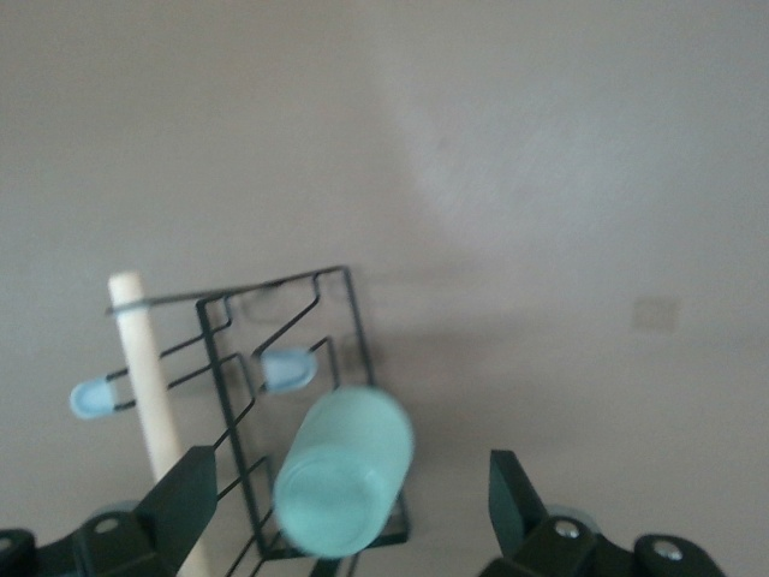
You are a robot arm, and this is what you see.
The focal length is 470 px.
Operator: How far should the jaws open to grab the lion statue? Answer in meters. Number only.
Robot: can't see any lion statue
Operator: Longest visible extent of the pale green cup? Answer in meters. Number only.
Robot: 0.106
